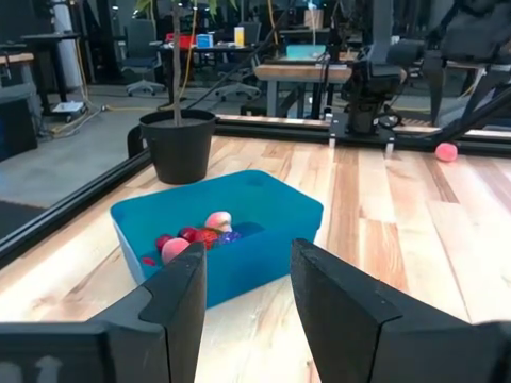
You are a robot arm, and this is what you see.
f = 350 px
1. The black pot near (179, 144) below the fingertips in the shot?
no
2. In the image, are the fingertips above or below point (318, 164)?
below
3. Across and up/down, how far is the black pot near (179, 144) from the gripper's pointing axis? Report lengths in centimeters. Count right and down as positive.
-6.4, 4.9
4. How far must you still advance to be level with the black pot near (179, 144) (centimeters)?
41.5
